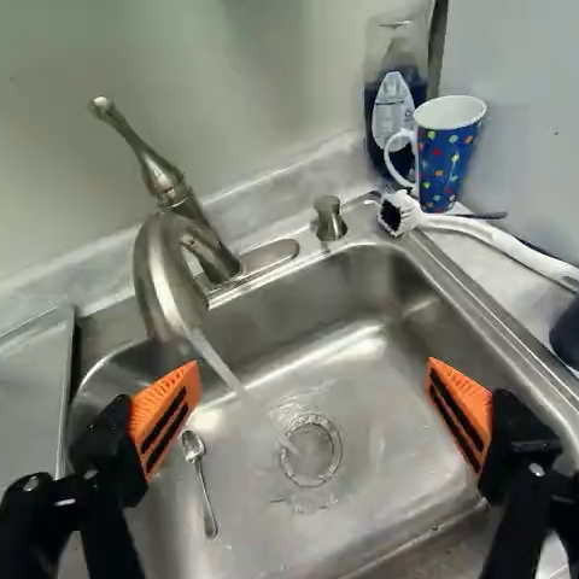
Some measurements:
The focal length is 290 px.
Input: What's the round metal drain @ (311, 451)'s width? In metres, please. Number only.
Output: 0.10
Input: Looking at this photo, what's the depth of the stainless steel sink @ (408, 362)? In metres, please. Number only.
Output: 0.54
